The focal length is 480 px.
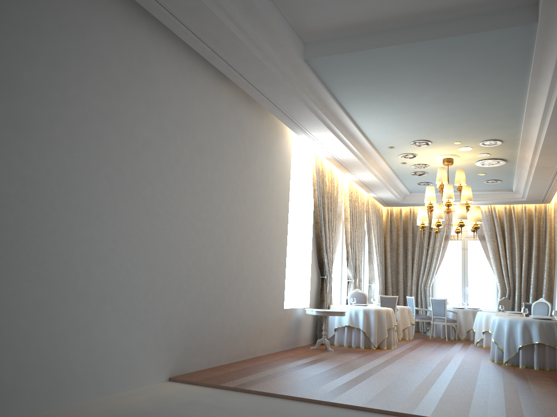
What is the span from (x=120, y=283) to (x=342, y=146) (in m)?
5.96

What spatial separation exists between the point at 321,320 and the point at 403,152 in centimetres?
417

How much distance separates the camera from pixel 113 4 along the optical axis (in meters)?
5.11

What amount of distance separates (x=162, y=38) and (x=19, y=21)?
2.00m

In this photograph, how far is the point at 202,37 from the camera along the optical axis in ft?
18.9

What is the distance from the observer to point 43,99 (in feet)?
14.0

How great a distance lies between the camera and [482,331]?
38.8 feet

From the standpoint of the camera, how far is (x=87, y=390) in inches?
184

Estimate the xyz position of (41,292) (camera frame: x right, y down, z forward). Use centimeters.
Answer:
(-208, 74, 423)

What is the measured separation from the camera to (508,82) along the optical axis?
712 cm

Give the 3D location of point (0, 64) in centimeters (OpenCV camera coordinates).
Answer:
(-226, -117, 391)

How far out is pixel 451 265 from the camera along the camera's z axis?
21.7 metres

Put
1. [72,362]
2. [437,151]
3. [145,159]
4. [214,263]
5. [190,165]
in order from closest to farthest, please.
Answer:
[72,362]
[145,159]
[190,165]
[214,263]
[437,151]

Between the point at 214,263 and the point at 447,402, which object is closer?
the point at 447,402

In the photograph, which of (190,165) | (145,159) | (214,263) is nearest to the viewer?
(145,159)

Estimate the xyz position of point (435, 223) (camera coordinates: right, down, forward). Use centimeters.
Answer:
(338, 33, 1036)

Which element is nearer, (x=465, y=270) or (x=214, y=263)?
(x=214, y=263)

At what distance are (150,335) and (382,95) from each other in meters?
5.10

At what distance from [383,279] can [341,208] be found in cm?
476

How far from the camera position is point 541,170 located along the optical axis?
10.9m

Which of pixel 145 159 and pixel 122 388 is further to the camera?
pixel 145 159

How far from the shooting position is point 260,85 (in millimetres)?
7073

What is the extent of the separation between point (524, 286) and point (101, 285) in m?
13.1
